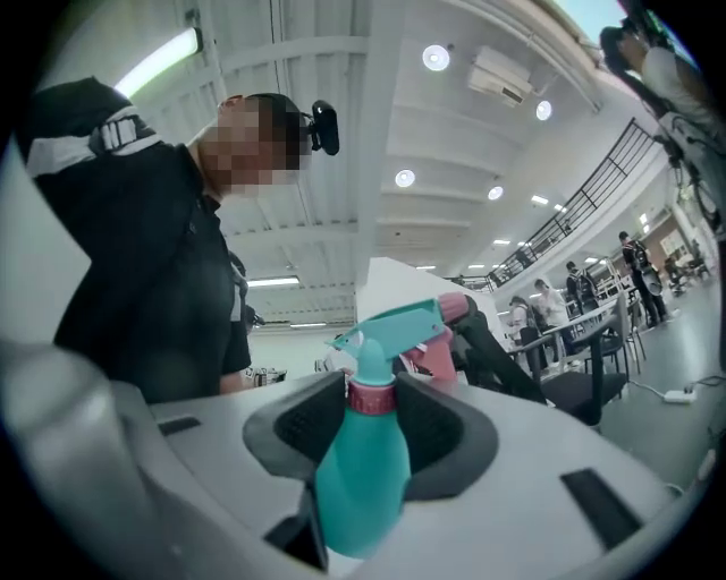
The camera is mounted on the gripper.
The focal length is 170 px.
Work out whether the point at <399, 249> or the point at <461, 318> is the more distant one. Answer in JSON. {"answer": "point at <399, 249>"}
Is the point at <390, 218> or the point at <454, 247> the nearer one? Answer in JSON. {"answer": "point at <390, 218>"}
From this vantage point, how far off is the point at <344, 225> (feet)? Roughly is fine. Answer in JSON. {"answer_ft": 7}
